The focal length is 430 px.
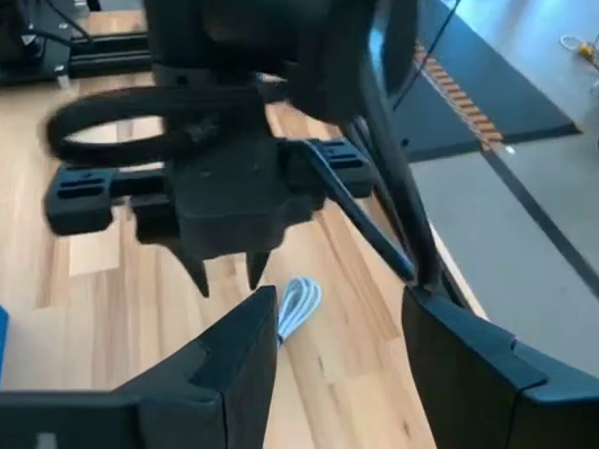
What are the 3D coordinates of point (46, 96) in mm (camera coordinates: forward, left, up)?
(522, 307, 156)

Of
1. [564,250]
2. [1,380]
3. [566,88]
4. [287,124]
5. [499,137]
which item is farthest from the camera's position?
[566,88]

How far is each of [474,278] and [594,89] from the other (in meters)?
1.426

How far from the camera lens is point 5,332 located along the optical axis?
0.327 metres

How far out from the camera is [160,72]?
0.199 meters

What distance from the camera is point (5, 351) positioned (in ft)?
1.049

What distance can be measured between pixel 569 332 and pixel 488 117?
1.019m

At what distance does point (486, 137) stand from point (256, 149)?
1.835 metres

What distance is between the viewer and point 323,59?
0.139 meters

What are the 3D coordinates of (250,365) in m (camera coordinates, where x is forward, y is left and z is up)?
(0.071, 0.008, -0.024)

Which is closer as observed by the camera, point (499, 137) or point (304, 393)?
point (304, 393)

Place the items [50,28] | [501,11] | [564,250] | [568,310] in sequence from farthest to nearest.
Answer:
[501,11]
[564,250]
[568,310]
[50,28]

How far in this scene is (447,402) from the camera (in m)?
0.082

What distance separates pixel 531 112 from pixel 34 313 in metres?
2.122

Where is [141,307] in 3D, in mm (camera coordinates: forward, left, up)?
(349, 129, -68)

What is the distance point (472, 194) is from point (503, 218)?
0.142 metres

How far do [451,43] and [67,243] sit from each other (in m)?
2.400

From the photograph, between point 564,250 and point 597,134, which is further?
point 597,134

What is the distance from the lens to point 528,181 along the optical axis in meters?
1.646

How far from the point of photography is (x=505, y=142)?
5.847 ft

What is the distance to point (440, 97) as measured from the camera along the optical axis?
6.472ft

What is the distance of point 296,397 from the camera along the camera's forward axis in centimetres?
31.1

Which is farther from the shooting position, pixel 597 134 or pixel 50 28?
pixel 597 134
